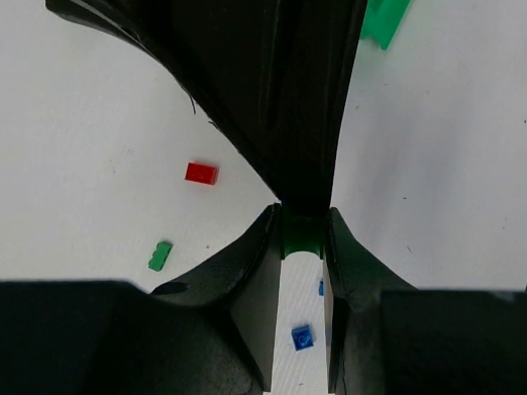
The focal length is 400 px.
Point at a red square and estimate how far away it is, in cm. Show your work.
Position in the image: (202, 174)
Endpoints: (187, 171), (216, 176)
Apparent size = √((216 - 187)² + (176 - 171)²) = 29 px
Physical size ≈ 2.6 cm
Distance from the camera = focal length · physical size / apparent size = 400 · 2.6 / 29 = 35.9 cm
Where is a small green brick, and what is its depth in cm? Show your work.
Position in the image: (160, 256)
Endpoints: (154, 270), (166, 241)
Apparent size = √((166 - 154)² + (270 - 241)²) = 31 px
Physical size ≈ 2.6 cm
Distance from the camera = focal length · physical size / apparent size = 400 · 2.6 / 31 = 33.5 cm
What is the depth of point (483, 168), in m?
0.364
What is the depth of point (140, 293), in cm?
3.4
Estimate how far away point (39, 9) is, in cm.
37.3
